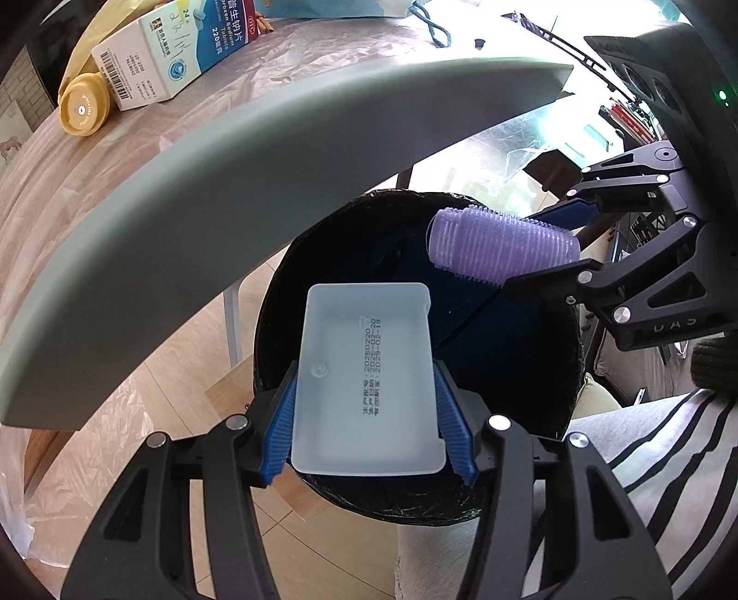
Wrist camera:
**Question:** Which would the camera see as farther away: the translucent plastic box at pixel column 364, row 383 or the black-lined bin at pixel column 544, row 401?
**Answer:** The black-lined bin

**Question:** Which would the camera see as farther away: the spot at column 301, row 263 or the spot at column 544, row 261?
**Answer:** The spot at column 301, row 263

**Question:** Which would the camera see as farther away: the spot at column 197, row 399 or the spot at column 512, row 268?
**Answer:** The spot at column 197, row 399

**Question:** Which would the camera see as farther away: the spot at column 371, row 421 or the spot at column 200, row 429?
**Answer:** The spot at column 200, row 429

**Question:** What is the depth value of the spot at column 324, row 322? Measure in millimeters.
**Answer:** About 110mm

